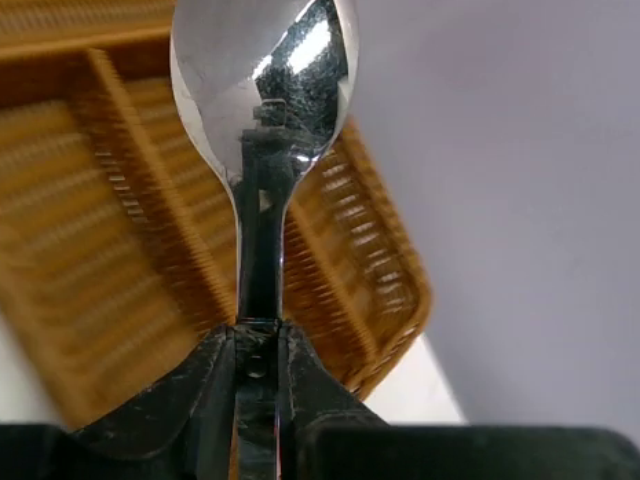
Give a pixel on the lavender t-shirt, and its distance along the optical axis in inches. I can't spot any lavender t-shirt.
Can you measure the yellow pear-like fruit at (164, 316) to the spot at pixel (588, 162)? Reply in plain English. I can't tell, because I don't see any yellow pear-like fruit.
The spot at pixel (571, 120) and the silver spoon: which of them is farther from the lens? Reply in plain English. In this photo, of the spot at pixel (571, 120) and the silver spoon, the more distant one is the spot at pixel (571, 120).
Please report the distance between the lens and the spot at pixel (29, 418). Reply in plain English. In camera coordinates, the spot at pixel (29, 418) has a depth of 10.5in.
